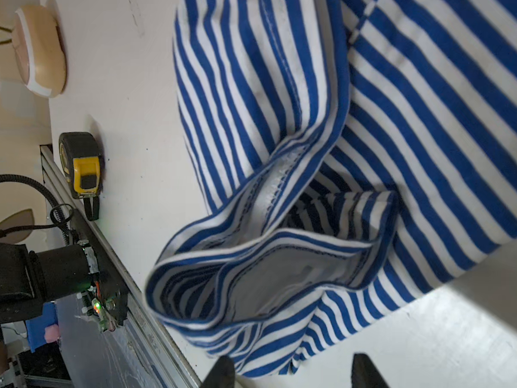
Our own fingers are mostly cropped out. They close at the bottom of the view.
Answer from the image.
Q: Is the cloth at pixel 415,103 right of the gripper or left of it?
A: right
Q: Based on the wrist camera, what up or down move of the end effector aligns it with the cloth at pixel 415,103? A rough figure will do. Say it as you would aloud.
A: up by seven centimetres
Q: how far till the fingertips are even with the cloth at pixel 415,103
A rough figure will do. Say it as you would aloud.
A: four centimetres
